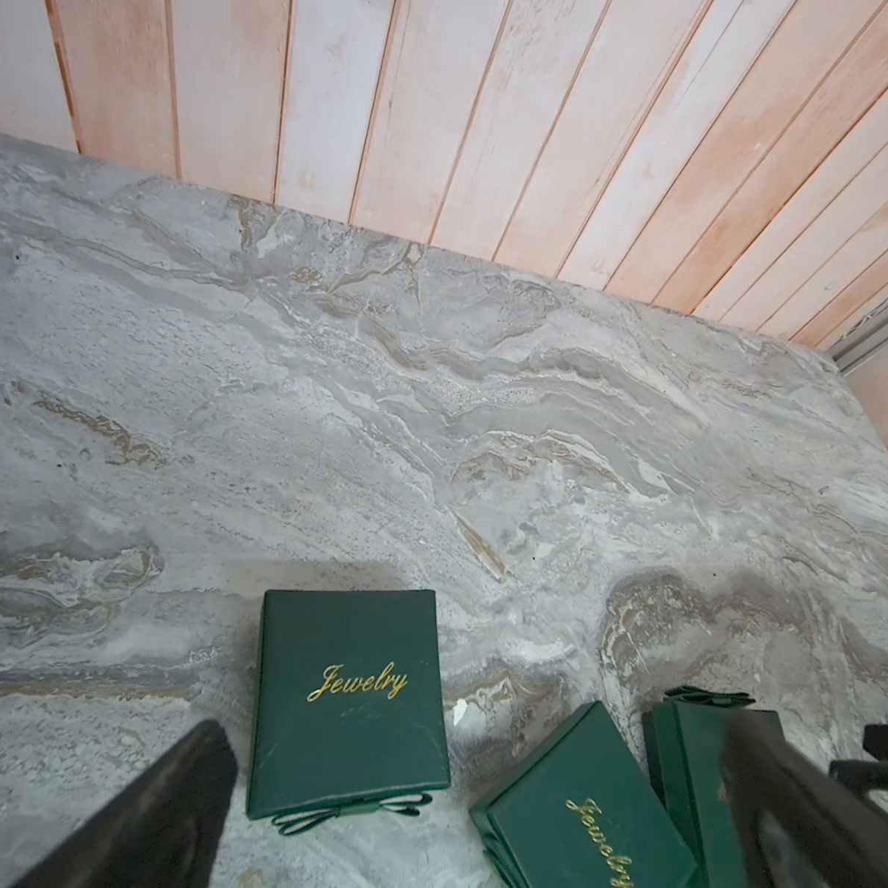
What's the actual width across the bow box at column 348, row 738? 8.2 centimeters
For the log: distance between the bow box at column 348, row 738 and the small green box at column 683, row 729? 18.7 centimeters
